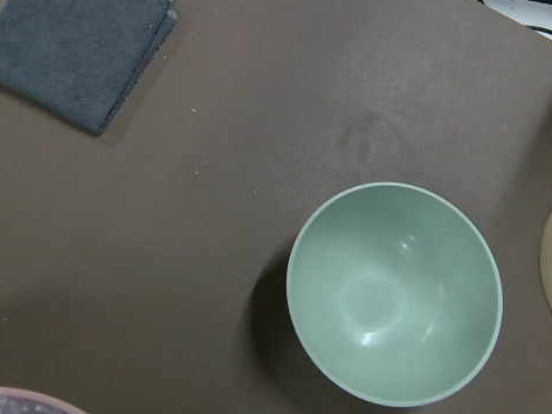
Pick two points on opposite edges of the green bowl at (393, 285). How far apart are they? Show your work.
Physical span ≈ 13.4 cm
Opposite edges: (330, 199), (458, 389)
Apparent span = sqrt((458 - 330)^2 + (389 - 199)^2) = 229 px
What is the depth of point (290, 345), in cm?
37.2
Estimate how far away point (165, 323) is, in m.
0.371
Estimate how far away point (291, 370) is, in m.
0.367
